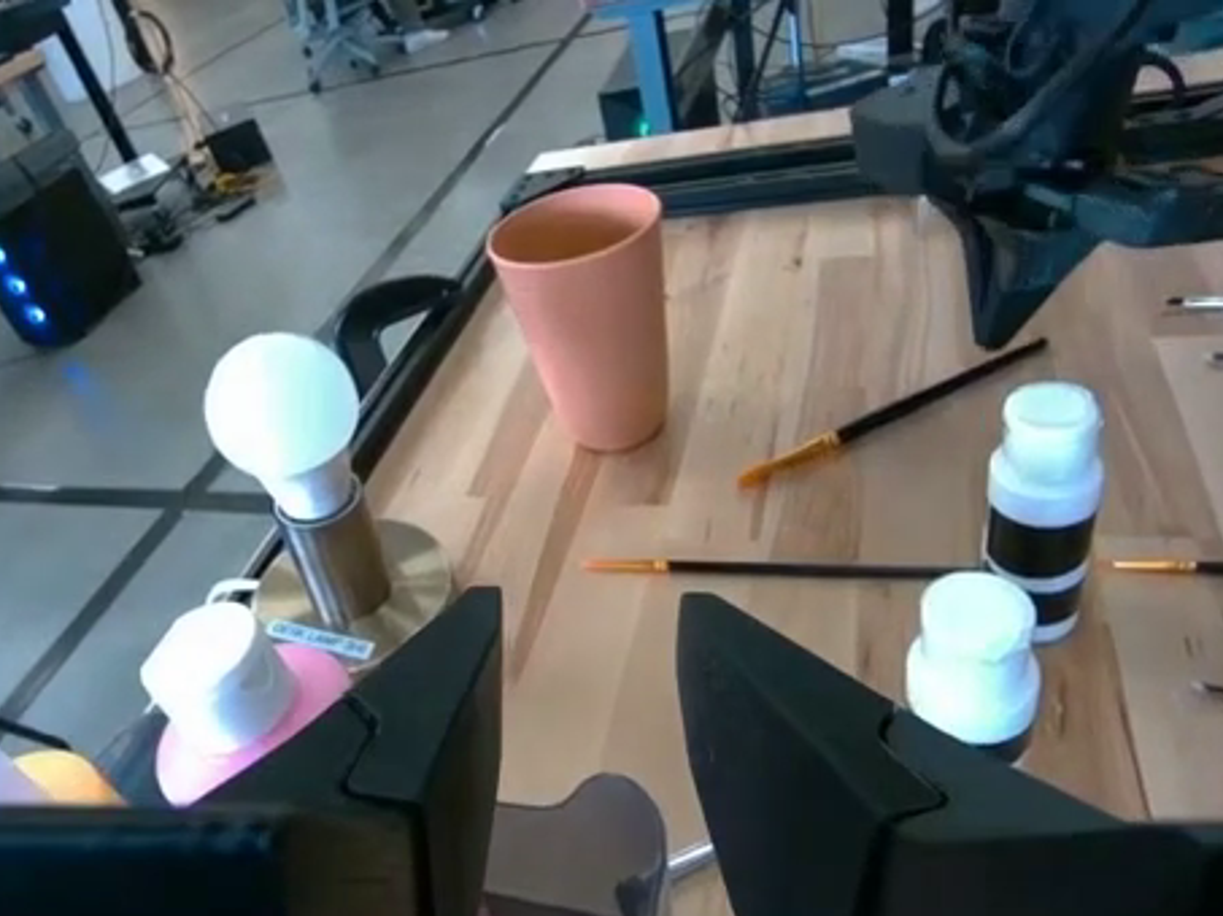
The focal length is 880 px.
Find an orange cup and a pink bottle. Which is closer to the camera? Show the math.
Orange cup: pixel (587, 309), depth ~ 41.1 cm
Pink bottle: pixel (222, 695), depth ~ 19.2 cm
Compare the depths: 19.2 < 41.1
Closer to the camera: pink bottle
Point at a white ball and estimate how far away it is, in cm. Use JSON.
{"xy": [287, 409], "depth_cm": 32.9}
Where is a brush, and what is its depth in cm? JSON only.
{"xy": [886, 414], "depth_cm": 43.9}
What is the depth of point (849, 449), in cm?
43.4
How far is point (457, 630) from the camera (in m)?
0.092
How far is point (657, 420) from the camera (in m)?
0.479
